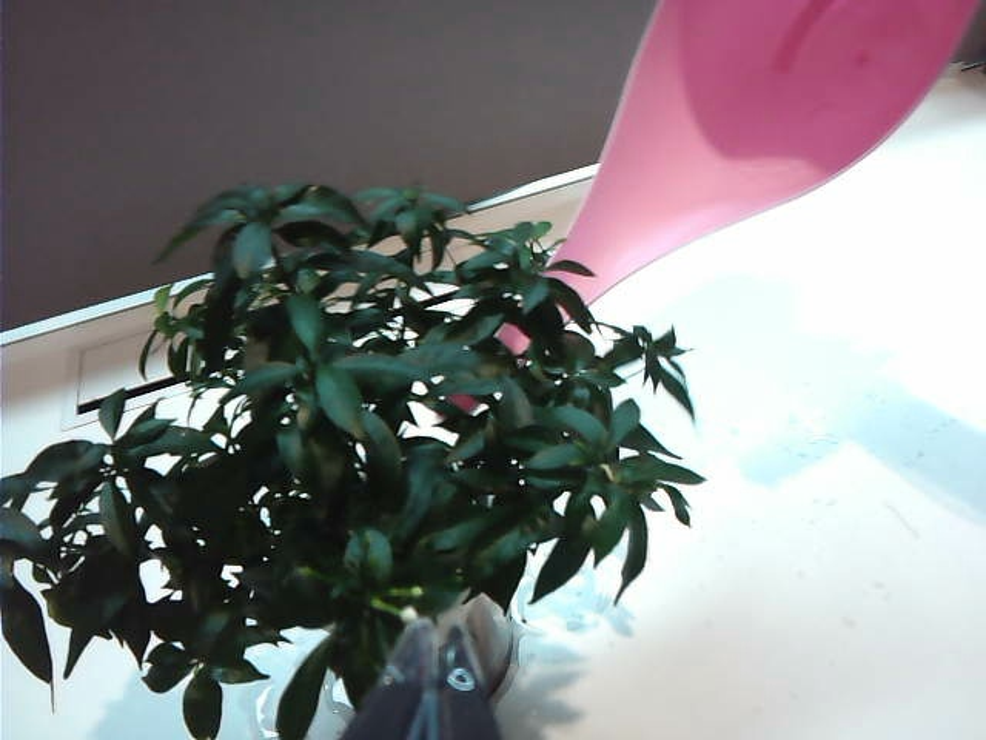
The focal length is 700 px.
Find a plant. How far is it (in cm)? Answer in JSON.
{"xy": [385, 458], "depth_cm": 17.8}
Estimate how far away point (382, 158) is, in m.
0.71
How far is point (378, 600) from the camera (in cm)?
16.2
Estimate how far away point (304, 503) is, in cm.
18.9
